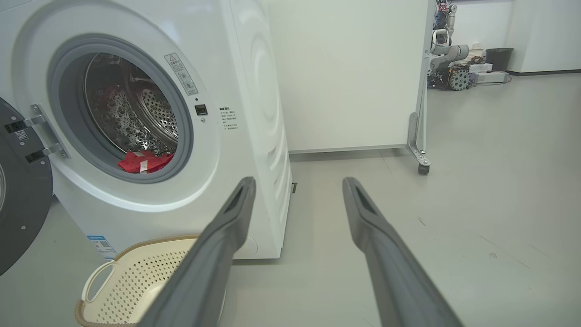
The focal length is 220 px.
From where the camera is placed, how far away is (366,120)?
39.40 inches

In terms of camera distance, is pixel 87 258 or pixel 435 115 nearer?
pixel 87 258

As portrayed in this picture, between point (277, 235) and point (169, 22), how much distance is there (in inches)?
20.02

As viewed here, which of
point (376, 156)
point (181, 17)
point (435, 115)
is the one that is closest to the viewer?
point (181, 17)

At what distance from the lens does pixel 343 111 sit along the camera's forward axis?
3.233 ft

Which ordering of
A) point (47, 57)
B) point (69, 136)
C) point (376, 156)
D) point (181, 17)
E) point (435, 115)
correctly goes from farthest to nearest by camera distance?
1. point (435, 115)
2. point (376, 156)
3. point (69, 136)
4. point (47, 57)
5. point (181, 17)

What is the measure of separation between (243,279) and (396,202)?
0.591 metres

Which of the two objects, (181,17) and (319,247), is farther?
(319,247)

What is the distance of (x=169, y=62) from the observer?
0.401m

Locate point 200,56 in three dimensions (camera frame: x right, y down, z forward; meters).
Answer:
(-0.154, -0.215, 0.377)

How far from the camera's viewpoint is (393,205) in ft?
2.637

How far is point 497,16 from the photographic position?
2044mm

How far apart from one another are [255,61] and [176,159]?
285mm

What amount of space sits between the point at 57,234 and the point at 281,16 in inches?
49.96

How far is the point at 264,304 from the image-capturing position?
544 millimetres

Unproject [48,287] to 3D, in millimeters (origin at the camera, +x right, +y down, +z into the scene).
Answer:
(-761, 333, 659)

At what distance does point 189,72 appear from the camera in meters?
0.405

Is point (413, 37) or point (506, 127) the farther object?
point (506, 127)

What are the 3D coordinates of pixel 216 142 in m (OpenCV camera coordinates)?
(-0.156, -0.083, 0.468)

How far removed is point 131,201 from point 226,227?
0.629 m

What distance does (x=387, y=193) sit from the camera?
2.853ft

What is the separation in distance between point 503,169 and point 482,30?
85.52 inches

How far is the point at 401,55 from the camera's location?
0.850 metres
